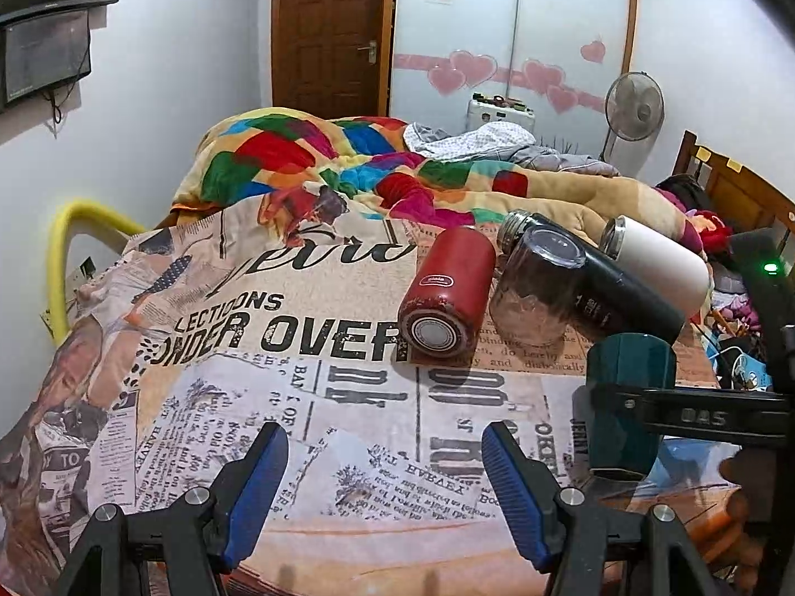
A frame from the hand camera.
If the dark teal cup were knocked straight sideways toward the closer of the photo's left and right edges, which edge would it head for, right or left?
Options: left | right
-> right
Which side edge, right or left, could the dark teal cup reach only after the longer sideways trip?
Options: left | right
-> left
